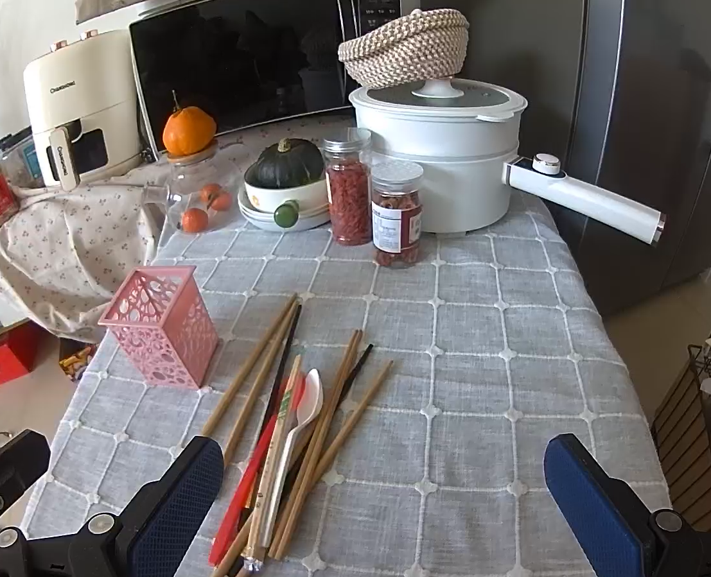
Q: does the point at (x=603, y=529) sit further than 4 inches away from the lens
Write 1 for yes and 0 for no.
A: 0
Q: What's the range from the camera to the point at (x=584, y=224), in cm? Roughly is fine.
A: 55
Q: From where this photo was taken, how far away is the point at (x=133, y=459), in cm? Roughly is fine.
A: 30
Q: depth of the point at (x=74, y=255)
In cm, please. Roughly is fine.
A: 61
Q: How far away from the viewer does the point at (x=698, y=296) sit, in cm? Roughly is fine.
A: 80
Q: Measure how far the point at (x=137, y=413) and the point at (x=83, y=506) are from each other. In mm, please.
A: 113
